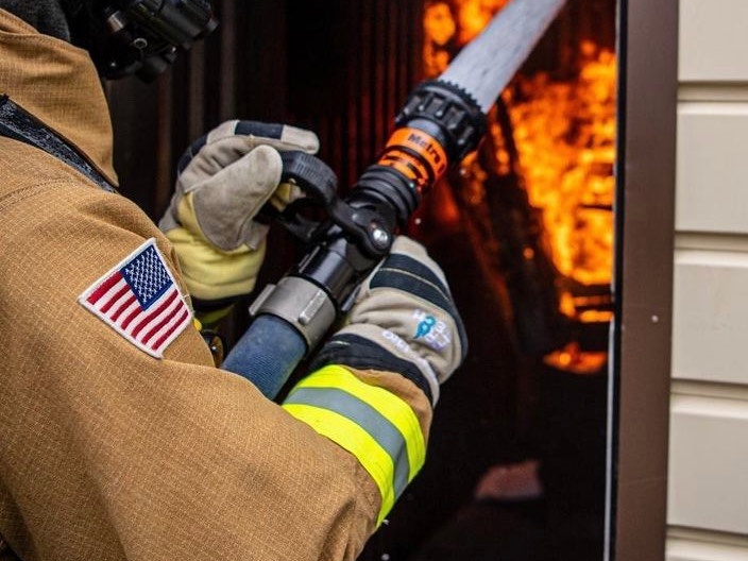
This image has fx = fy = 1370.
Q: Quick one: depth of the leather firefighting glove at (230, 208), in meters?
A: 1.46 m or so.
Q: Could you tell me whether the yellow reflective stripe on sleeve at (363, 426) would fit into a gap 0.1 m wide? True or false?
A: true
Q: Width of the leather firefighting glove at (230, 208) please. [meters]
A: 0.11 m
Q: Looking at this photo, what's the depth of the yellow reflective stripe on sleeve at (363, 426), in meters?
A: 1.26 m or so.
